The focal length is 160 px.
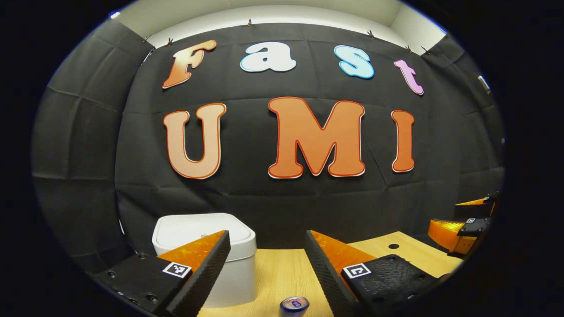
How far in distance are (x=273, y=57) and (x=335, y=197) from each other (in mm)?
764

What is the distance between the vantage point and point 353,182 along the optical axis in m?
0.608

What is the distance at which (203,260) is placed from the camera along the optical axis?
0.264 feet

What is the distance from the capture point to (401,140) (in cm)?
59.7

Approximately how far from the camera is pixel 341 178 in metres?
0.607

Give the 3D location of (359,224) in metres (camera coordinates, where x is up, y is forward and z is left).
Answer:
(-0.355, 0.637, -0.376)

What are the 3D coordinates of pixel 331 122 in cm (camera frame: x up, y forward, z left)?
(15.7, 59.0, -19.7)

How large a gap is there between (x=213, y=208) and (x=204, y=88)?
2.105 ft

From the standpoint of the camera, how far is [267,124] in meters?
0.597

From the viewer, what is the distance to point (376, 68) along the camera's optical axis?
618mm

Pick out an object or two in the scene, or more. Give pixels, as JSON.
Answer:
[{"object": "white plastic square bin", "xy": [236, 280]}, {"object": "blue pop can", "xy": [294, 306]}]

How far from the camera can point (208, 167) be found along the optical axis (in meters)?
0.614

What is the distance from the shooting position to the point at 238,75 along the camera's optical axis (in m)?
0.609

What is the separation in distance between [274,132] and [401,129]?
2.005 feet

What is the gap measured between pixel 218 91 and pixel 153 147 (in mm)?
465
